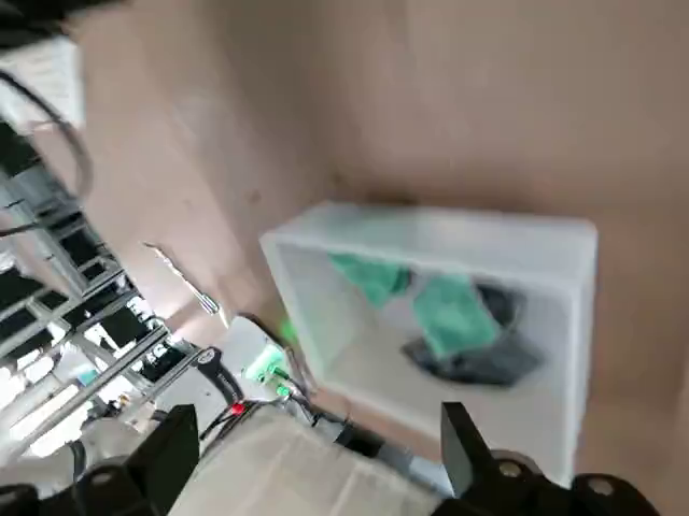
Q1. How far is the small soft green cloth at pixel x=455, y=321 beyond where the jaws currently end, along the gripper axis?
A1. 0.266 m

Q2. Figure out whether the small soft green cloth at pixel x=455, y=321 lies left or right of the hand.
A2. right

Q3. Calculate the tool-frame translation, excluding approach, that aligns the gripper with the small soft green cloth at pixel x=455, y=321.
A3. right by 0.119 m; down by 0.040 m

